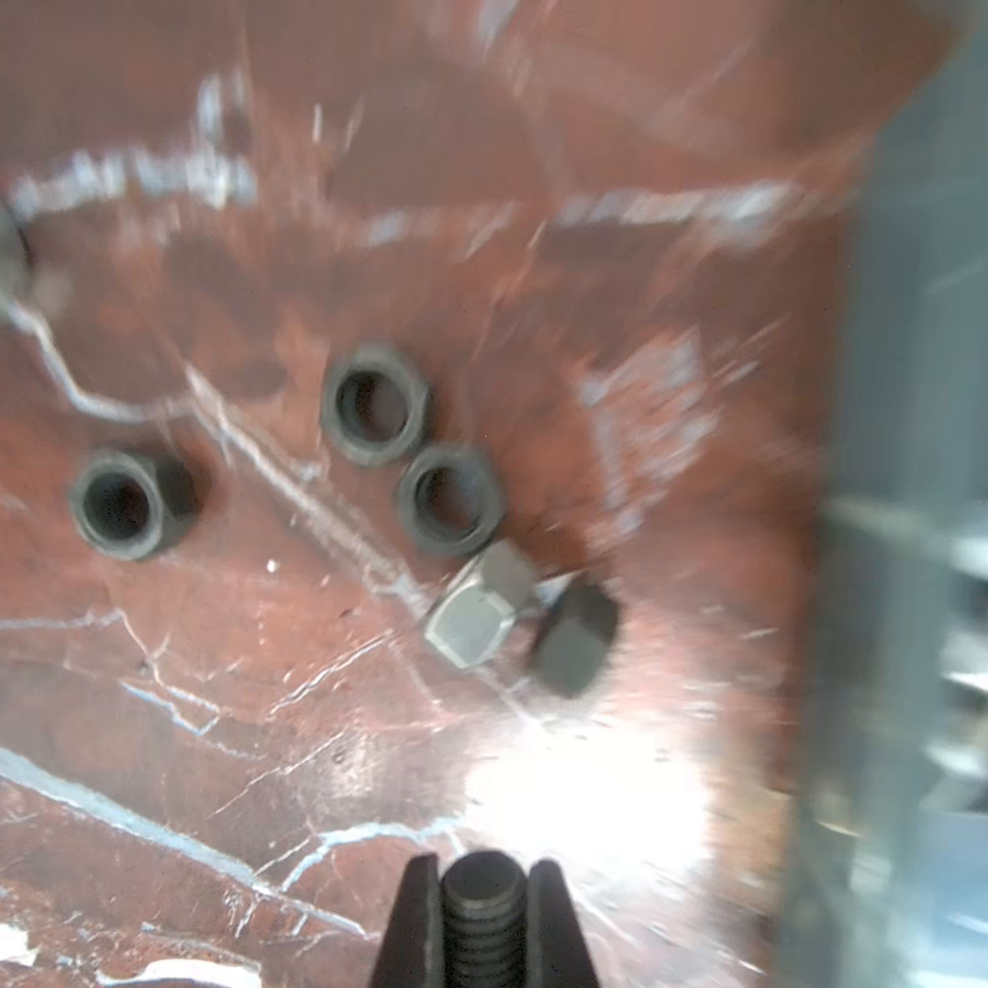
**To get the black screw over to the black nut seen at (131, 498), would it have to go right or left in the image?**
left

**In the photo, is the small silver nut seen at (492, 590) right or left of the black nut seen at (131, 498)?**
right

**Can you confirm whether the small silver nut seen at (492, 590) is wider than 1 in? Return a boolean.**
false

**which way does the black screw move in the image to get to the small silver nut seen at (492, 590), up or down?**
up

**When the black screw is moved to the black nut seen at (131, 498), is the motion up or down in the image?**
up

